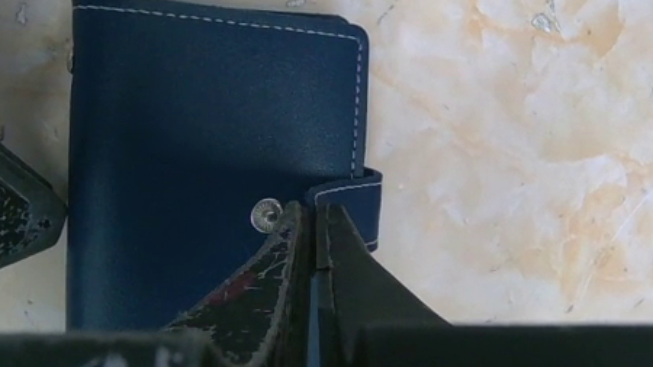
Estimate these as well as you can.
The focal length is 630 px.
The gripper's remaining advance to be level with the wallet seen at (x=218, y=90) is 2.9 centimetres.
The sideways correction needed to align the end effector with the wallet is 2.6 centimetres left.
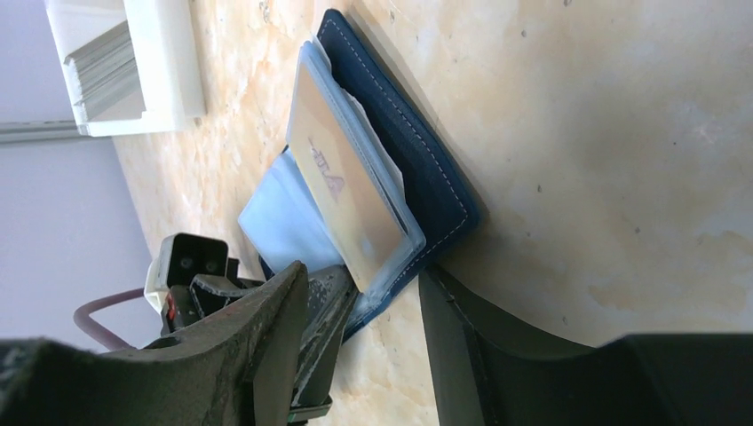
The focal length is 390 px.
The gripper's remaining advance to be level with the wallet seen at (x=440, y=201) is 0.9 centimetres.
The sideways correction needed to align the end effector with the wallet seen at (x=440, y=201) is 2.6 centimetres right.
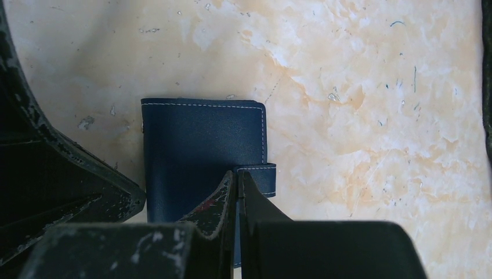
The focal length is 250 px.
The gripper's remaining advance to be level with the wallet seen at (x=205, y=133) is 1.9 centimetres.
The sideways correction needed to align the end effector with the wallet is 2.0 centimetres left.
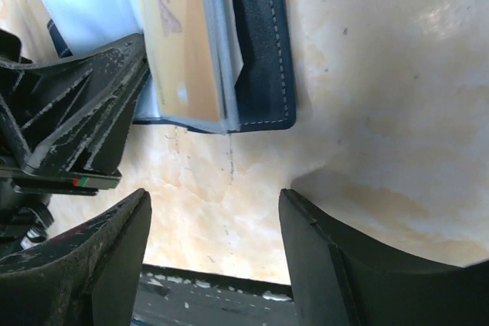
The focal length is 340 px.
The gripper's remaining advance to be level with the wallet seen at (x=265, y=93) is 2.3 centimetres.
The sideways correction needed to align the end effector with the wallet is 2.0 centimetres right.
